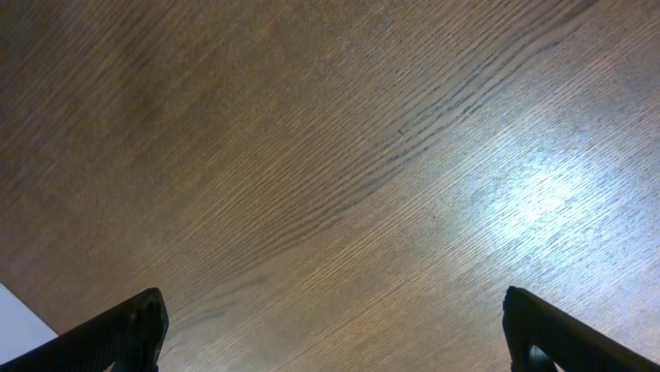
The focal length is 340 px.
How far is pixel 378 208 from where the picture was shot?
25.3 centimetres

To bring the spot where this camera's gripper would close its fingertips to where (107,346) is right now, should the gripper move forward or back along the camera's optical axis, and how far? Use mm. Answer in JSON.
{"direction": "back", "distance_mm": 21}

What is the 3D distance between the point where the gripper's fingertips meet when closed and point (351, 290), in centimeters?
18.6

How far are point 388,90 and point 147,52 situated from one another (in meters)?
0.165

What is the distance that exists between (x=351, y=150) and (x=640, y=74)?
205 millimetres

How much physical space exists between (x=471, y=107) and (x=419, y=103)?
37 mm

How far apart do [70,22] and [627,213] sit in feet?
1.387

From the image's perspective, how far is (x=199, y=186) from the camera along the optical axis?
0.249 m

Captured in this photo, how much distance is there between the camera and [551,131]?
23.8 cm

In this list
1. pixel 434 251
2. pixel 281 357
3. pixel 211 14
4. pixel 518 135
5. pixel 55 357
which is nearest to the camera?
pixel 55 357

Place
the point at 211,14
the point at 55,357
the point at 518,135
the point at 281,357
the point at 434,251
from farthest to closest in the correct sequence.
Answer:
the point at 281,357 → the point at 434,251 → the point at 518,135 → the point at 211,14 → the point at 55,357

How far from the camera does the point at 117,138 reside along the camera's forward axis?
0.239 meters

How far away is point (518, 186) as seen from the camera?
24.9cm

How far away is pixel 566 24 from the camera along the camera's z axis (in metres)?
0.220

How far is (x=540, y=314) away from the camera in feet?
0.250

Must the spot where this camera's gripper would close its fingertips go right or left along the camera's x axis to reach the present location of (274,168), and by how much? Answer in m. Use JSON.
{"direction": "left", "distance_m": 0.038}

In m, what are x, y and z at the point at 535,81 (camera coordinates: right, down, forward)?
(0.144, -0.071, 0.229)

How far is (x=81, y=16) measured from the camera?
0.715 feet

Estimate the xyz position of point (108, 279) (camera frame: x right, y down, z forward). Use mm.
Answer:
(-177, 77, 269)

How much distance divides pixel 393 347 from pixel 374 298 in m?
0.053

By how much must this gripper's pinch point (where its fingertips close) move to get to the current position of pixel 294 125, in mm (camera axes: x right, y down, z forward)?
(-23, -77, 142)

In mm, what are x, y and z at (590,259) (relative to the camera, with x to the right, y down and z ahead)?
(211, 60, 265)

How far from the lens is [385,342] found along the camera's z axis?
0.939 feet

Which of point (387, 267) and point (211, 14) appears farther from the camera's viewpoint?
point (387, 267)

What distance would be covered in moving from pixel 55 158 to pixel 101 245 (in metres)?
0.073

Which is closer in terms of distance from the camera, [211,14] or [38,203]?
[211,14]

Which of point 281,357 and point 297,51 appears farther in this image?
point 281,357
